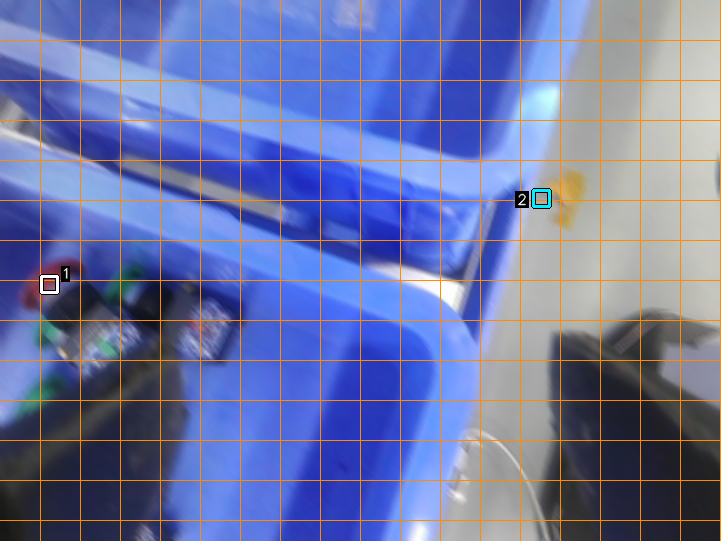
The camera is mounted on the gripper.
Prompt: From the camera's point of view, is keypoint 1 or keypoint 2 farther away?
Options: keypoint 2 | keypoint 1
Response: keypoint 2

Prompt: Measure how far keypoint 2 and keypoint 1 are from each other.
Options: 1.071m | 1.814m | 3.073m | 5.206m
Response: 1.071m

